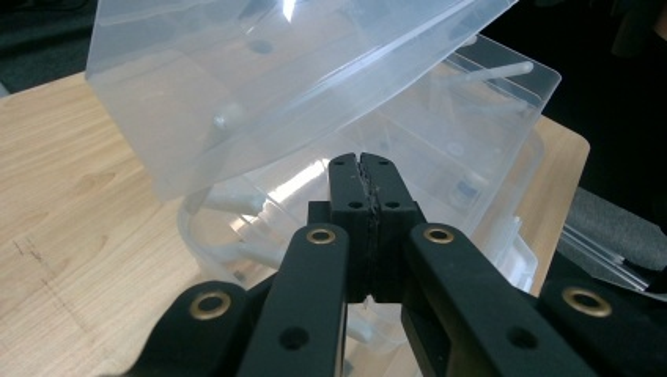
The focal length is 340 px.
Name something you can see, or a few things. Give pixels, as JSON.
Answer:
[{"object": "lid", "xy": [276, 71]}]

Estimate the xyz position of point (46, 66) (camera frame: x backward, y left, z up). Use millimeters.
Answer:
(-1393, 1182, 503)

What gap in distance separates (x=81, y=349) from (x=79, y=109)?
287 millimetres

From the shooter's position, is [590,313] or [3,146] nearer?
[590,313]

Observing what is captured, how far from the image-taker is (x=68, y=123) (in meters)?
0.387

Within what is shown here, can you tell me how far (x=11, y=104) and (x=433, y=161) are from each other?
0.506 meters

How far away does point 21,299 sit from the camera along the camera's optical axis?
0.267 m

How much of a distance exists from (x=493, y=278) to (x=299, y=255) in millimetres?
38

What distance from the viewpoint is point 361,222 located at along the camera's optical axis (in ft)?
0.283

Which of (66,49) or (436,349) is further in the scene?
(66,49)

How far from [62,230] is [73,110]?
17.0cm

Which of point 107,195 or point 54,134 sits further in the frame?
point 54,134

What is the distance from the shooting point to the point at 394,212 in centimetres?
8.5

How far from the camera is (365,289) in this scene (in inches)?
3.54

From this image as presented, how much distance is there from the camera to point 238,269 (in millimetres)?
311

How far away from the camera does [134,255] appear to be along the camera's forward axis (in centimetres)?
30.4

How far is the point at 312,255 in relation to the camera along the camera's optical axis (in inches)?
2.82

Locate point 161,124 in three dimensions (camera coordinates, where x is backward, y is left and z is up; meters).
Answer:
(-0.335, 0.170, 0.063)
